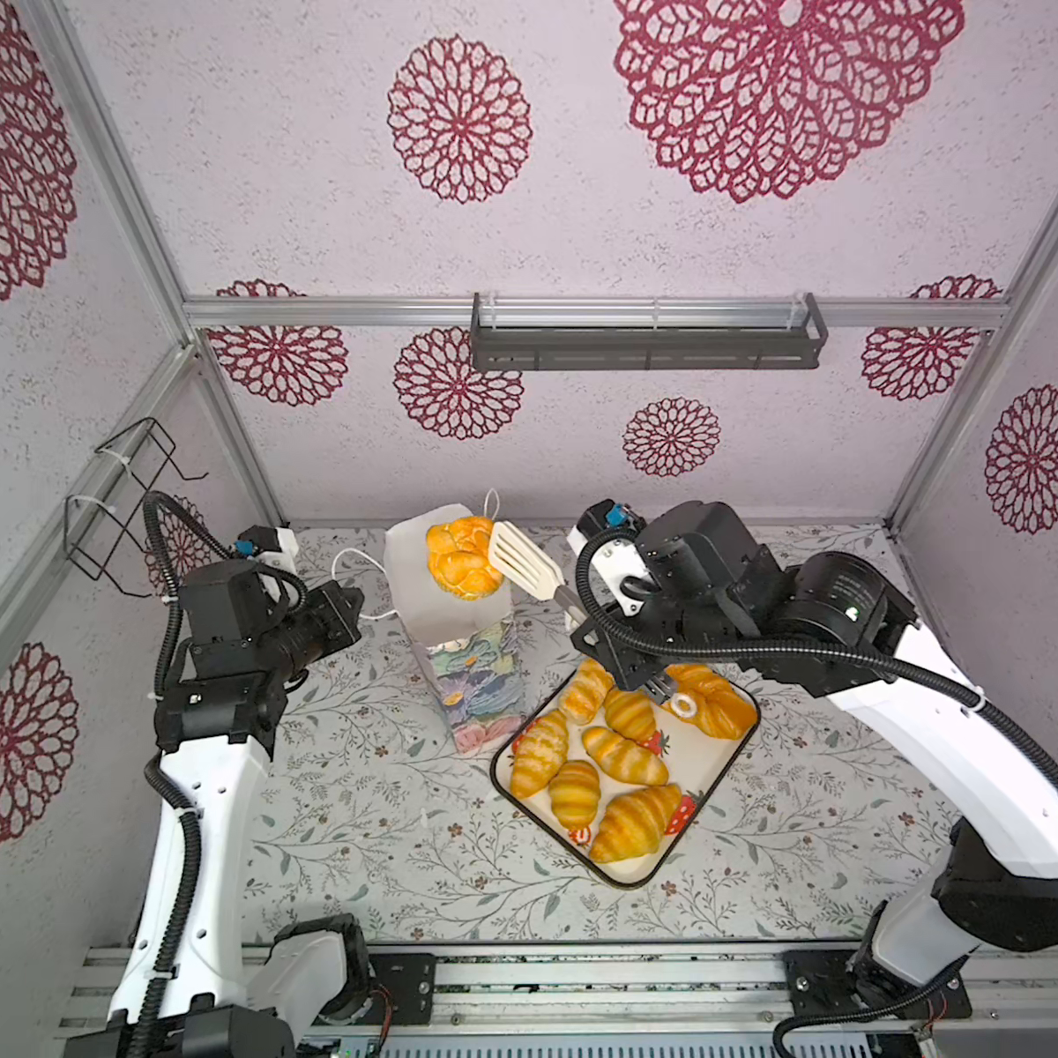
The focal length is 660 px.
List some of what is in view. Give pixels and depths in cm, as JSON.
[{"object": "small striped fake bun", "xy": [575, 784], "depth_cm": 87.3}, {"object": "large fake croissant bottom", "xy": [633, 825], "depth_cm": 83.0}]
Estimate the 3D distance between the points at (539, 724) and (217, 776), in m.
0.531
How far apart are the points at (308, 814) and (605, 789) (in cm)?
40.8
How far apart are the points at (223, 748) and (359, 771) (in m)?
0.477
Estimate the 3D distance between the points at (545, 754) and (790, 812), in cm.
34.3
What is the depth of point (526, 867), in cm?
85.0
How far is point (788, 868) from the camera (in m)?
0.849
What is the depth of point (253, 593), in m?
0.564
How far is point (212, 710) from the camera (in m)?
0.501
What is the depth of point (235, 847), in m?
0.465
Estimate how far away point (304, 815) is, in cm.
89.4
